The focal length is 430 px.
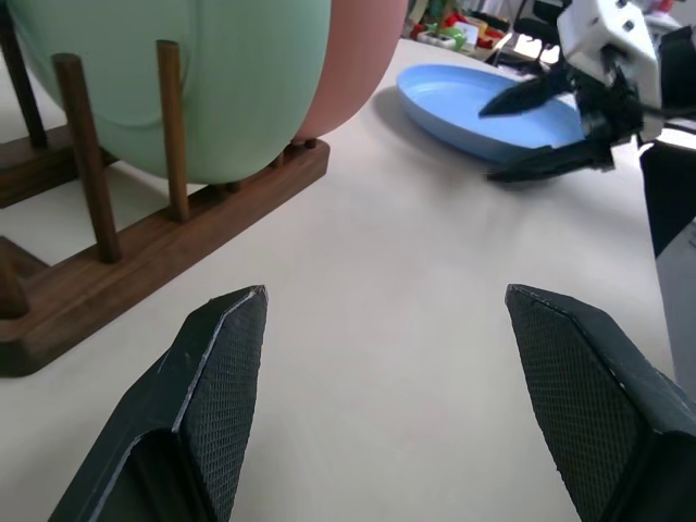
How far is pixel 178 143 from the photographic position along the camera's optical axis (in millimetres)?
169

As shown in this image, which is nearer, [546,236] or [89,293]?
[89,293]

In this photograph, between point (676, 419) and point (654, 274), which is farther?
point (654, 274)

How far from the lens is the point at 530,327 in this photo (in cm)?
9.1

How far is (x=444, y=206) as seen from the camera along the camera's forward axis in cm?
29.6

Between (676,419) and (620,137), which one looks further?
(620,137)

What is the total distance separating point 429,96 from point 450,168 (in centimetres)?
14.3

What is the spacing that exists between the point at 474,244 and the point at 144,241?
187 mm

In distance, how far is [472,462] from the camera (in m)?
0.16

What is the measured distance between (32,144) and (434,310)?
0.732ft

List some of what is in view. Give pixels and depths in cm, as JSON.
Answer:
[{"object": "blue plate", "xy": [457, 98], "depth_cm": 46.2}]

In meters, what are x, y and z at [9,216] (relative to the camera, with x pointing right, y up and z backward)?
(-0.162, 0.022, -0.202)

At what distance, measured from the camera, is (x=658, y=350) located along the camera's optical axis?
9.01 inches

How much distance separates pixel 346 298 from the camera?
210 millimetres

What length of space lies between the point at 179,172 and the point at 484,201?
216 mm

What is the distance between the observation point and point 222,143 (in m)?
0.17

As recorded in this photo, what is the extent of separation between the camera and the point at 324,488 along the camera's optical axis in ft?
0.46

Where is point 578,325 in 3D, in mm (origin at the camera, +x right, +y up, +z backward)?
(40, -11, -73)
